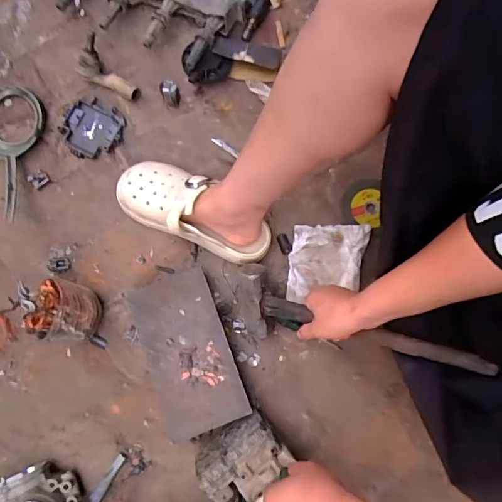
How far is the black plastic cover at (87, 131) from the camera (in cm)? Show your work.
Edges: (71, 151), (117, 109)
True size parallel to the image plane ≈ 10.4 cm
Apparent size = sqrt((117 - 71)^2 + (151 - 109)^2) = 62 px
Focal length ≈ 410 px
Depth = focal length * true size / apparent size = 410 * 10.4 / 62 = 68.8 cm
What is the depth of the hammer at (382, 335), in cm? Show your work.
Edges: (261, 304), (496, 373)
True size parallel to the image plane ≈ 31.9 cm
Apparent size = sqrt((496 - 261)^2 + (373 - 304)^2) = 245 px
Depth = focal length * true size / apparent size = 410 * 31.9 / 245 = 53.4 cm
